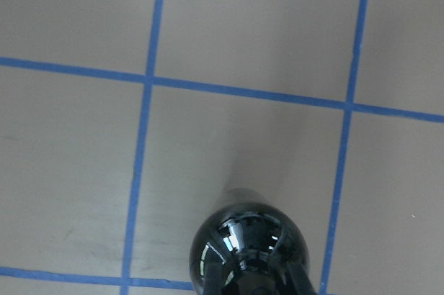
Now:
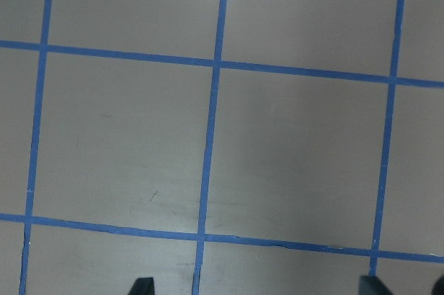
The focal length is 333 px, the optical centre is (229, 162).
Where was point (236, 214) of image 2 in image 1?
[167, 255]
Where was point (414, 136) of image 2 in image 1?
[369, 169]
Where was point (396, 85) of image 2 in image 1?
[353, 112]
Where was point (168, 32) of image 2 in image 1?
[88, 37]
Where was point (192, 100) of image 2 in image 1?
[117, 121]
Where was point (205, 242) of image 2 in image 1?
[130, 288]
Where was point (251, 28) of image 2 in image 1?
[189, 38]
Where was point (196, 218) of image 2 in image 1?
[119, 259]
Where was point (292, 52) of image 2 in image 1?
[237, 69]
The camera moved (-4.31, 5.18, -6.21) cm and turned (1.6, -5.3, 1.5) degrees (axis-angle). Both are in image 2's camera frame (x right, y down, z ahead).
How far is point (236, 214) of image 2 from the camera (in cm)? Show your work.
Match in image 1: (167, 255)
Lens distortion: small
Corrected for the turn = (167, 255) rotated by (-1.6, 5.3, -1.5) degrees = (201, 265)
Shift in y = 265 - 214 = 51 px
Pixels from centre = 265 - 162 = 103 px
Depth = (focal length * move down - pixels from centre * move ahead) / shift = (333 * 5.18 - 103 * (-6.21)) / 51 = (1724.94 - (-639.63)) / 51 = 2364.57 / 51 = 46.4 cm
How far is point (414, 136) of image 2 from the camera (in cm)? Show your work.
Match in image 1: (369, 169)
Lens distortion: small
Corrected for the turn = (369, 169) rotated by (-1.6, 5.3, -1.5) degrees = (407, 175)
Shift in y = 175 - 136 = 39 px
Pixels from centre = 175 - 162 = 13 px
Depth = (focal length * move down - pixels from centre * move ahead) / shift = (333 * 5.18 - 13 * (-6.21)) / 39 = (1724.94 - (-80.73)) / 39 = 1805.67 / 39 = 46.3 cm
